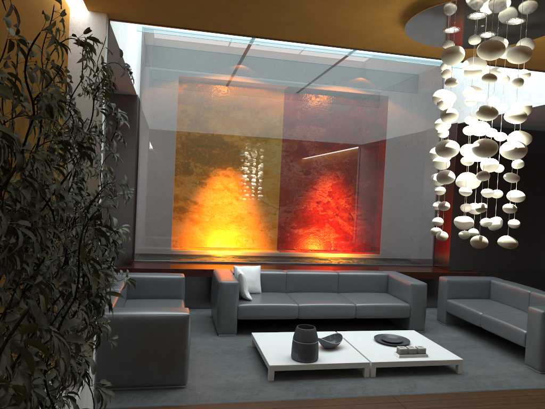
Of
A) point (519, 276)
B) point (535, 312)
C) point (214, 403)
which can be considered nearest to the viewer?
point (214, 403)

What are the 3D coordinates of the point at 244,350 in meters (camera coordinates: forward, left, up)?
(5.20, 0.31, -1.60)

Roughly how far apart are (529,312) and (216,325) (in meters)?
3.49

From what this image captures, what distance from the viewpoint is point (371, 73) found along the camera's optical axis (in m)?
7.78

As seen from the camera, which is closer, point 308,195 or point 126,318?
point 126,318

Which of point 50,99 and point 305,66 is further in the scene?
point 305,66

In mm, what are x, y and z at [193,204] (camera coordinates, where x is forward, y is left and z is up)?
(7259, 1207, 4)

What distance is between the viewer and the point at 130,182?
659cm

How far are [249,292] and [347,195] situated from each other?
254 cm

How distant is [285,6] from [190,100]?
13.9 ft

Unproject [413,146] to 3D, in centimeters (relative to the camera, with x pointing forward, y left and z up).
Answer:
(800, -239, 98)

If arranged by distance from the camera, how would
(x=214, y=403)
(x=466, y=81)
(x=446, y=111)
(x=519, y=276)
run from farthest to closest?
(x=519, y=276), (x=466, y=81), (x=214, y=403), (x=446, y=111)

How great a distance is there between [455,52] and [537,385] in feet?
11.4

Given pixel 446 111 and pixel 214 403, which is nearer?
pixel 446 111

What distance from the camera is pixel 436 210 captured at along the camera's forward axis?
8.12 metres

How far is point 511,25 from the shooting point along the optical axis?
312cm

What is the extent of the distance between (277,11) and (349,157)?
4.69 meters

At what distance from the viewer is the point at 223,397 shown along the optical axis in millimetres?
3992

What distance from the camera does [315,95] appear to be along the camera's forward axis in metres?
7.60

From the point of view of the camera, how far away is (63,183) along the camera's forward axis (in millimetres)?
1843

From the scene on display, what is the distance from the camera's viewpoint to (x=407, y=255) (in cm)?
805

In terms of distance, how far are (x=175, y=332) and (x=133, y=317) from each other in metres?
0.38

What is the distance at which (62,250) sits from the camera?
170cm
